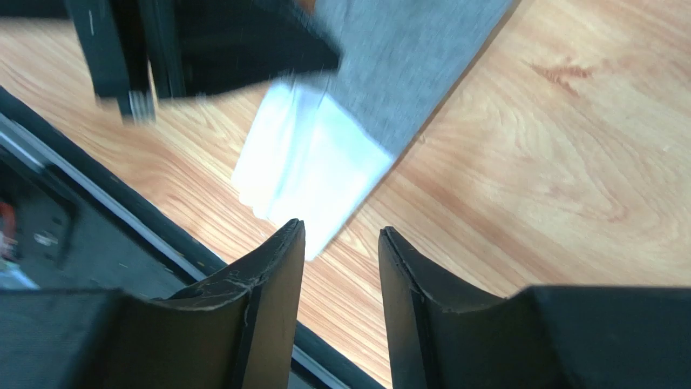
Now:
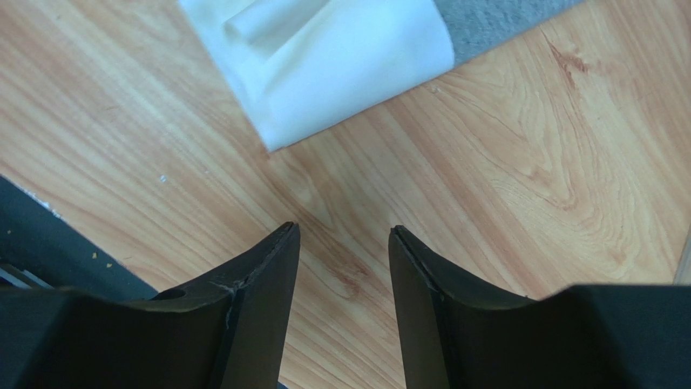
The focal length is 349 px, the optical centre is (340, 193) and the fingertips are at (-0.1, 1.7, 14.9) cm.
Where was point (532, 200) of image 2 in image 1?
[560, 217]
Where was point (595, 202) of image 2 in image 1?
[657, 208]
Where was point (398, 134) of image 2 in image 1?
[404, 183]
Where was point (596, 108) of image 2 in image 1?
[620, 107]
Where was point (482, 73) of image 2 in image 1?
[464, 114]
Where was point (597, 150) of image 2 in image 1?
[638, 151]
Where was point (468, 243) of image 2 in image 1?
[495, 263]
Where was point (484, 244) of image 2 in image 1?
[514, 263]
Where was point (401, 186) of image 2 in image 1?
[415, 220]
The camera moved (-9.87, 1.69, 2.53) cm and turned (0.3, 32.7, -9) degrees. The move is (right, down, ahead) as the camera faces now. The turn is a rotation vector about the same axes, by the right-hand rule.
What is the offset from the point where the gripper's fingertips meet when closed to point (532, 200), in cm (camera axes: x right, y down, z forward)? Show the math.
Match in image 1: (560, 217)
Lens distortion: small
With the camera's turn undone = (560, 217) rotated by (-0.3, -32.7, 9) degrees = (332, 230)
Disparity in x = 332 - 532 = -200 px
Pixels from centre = 332 - 340 = -8 px
Depth = (focal length * move right - pixels from centre * move ahead) / disparity = (349 * (-9.87) - (-8) * 2.53) / (-200) = (-3444.63 - (-20.24)) / (-200) = -3424.39 / (-200) = 17.1 cm
Right of the camera = (x - centre x) * depth / focal length = (532 - 340) * 17.1 / 349 = 9.4 cm
Down from the camera = (y - centre y) * depth / focal length = (200 - 193) * 17.1 / 349 = 0.3 cm
Offset = (right, down, depth) - fingertips = (9.4, 0.3, 17.1) - (-0.1, 1.7, 14.9) = (9.5, -1.4, 2.2) cm
Is that point where the fingertips would close? no
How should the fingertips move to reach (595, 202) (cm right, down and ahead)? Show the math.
Match in image 1: (657, 208)
Lens distortion: small
With the camera's turn undone = (657, 208) rotated by (-0.3, -32.7, 9) degrees = (395, 230)
Disparity in x = 395 - 595 = -200 px
Pixels from centre = 395 - 340 = 55 px
Depth = (focal length * move right - pixels from centre * move ahead) / disparity = (349 * (-9.87) - 55 * 2.53) / (-200) = (-3444.63 - 139.15) / (-200) = -3583.78 / (-200) = 17.9 cm
Right of the camera = (x - centre x) * depth / focal length = (595 - 340) * 17.9 / 349 = 13.1 cm
Down from the camera = (y - centre y) * depth / focal length = (202 - 193) * 17.9 / 349 = 0.5 cm
Offset = (right, down, depth) - fingertips = (13.1, 0.5, 17.9) - (-0.1, 1.7, 14.9) = (13.2, -1.2, 3.0) cm
Is that point where the fingertips would close? no
